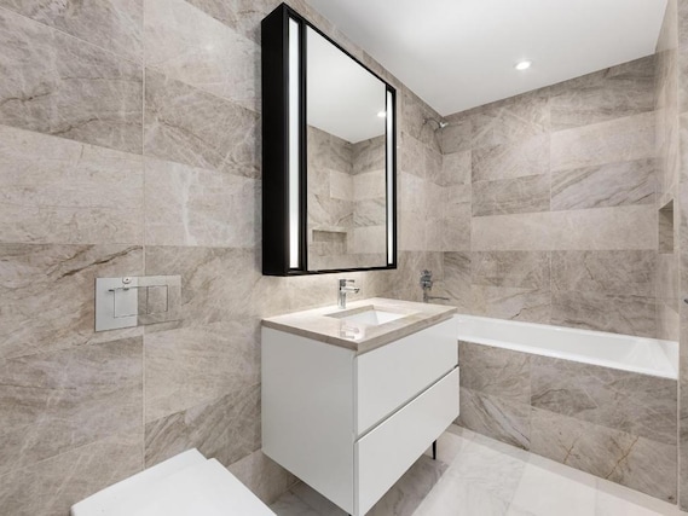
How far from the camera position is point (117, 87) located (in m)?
1.03

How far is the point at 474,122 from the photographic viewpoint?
9.16 ft

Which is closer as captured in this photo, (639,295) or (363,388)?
(363,388)

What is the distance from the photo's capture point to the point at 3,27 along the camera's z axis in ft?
2.77

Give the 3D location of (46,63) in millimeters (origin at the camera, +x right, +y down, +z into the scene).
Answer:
(-839, -549, 905)

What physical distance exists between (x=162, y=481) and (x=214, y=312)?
0.56m

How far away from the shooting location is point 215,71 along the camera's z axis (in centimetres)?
128

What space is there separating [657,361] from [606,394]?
382 mm

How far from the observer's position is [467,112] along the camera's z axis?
9.29ft

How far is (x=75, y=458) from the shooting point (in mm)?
949

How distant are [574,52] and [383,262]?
1830 millimetres

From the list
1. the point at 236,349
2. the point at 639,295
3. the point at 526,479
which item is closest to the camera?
the point at 236,349

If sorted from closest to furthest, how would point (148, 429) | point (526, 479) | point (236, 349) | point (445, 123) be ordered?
1. point (148, 429)
2. point (236, 349)
3. point (526, 479)
4. point (445, 123)

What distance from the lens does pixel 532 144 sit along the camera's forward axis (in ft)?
8.19

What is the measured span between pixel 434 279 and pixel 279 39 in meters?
2.13

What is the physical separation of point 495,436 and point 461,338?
0.63 m

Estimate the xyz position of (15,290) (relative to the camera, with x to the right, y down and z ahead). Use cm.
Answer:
(-88, 9, 86)

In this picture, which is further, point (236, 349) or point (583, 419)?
point (583, 419)

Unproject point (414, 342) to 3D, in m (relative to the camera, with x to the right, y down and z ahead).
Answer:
(0.31, 0.37, 1.40)

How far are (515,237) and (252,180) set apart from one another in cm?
217

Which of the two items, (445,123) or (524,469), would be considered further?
(445,123)

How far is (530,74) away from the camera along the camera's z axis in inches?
89.3

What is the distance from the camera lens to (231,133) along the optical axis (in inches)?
52.4
